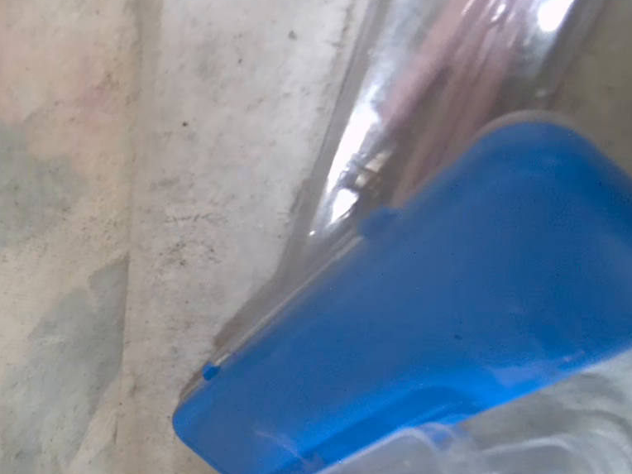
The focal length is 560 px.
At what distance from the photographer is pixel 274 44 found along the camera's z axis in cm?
15.5

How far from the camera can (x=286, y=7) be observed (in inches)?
5.88

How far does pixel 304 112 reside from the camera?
15.8cm

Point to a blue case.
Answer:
(465,299)

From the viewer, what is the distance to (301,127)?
0.523ft
